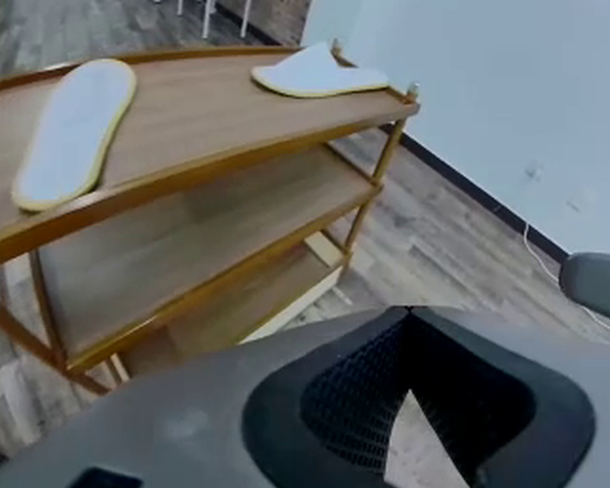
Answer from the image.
Which of these is closer to the viewer: the point at <236, 135> or the point at <274, 0>? the point at <236, 135>
Camera-wise, the point at <282, 107> or the point at <417, 232>, which is closer? the point at <282, 107>
If you stretched a string from the point at <534, 131> straight to the point at <417, 232>, how long would it be in mm? about 760 mm
What is the depth value of the point at <327, 2> in mm? about 1312 mm
How far into the scene is the point at <455, 232>, counting from the camera in mm? about 1217 mm
